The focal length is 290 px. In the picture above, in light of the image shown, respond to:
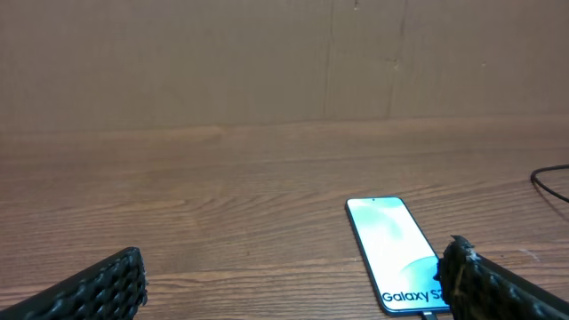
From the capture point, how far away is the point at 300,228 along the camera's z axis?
1.138 feet

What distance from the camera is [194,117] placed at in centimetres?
60.1

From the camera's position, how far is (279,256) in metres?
0.310

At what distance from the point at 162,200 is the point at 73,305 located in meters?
0.352

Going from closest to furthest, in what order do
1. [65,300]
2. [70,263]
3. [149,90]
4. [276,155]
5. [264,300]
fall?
[65,300]
[264,300]
[70,263]
[276,155]
[149,90]

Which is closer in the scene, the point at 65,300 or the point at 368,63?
the point at 65,300

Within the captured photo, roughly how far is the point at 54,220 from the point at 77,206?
30 millimetres

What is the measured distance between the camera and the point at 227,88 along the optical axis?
0.580 m

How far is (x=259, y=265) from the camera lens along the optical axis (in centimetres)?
30.0

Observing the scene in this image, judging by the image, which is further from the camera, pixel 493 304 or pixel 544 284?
pixel 544 284

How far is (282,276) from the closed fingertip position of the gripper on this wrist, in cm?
21.0

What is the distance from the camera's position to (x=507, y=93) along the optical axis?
0.651 meters

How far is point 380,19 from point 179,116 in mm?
442

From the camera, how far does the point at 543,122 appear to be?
628 millimetres

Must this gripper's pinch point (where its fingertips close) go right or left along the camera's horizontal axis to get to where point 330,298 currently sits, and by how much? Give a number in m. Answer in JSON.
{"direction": "right", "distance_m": 0.043}

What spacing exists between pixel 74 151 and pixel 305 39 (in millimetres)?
473

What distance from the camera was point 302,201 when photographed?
391 millimetres

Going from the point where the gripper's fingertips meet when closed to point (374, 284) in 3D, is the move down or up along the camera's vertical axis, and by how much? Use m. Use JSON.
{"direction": "down", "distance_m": 0.084}

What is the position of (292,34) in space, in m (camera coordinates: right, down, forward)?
(0.013, -0.240, 0.546)

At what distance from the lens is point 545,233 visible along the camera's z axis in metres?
0.338

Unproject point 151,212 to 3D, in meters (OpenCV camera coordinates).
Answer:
(-0.173, 0.066, 0.373)

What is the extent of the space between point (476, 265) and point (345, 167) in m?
0.391

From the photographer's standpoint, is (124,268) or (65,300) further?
(124,268)

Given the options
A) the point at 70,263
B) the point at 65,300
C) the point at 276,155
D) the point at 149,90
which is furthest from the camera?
the point at 149,90

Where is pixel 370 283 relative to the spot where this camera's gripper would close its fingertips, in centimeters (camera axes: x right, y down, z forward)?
(8.4, 8.6, 18.5)

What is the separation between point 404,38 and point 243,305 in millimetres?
559

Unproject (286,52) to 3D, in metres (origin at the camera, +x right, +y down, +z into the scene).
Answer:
(0.003, -0.211, 0.560)
